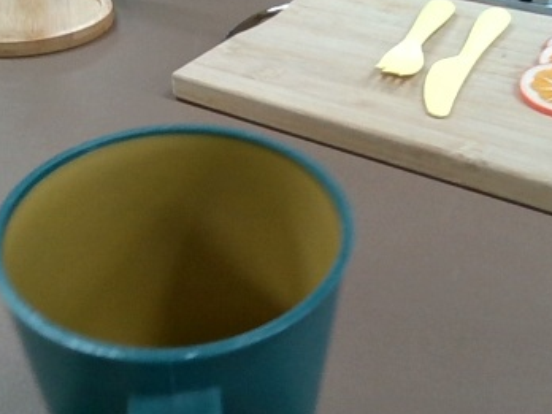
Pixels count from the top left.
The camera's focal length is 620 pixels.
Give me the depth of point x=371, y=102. 367 millimeters
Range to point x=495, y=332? 245 millimeters
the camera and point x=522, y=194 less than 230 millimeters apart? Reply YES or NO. NO
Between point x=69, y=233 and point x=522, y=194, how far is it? 238 millimeters
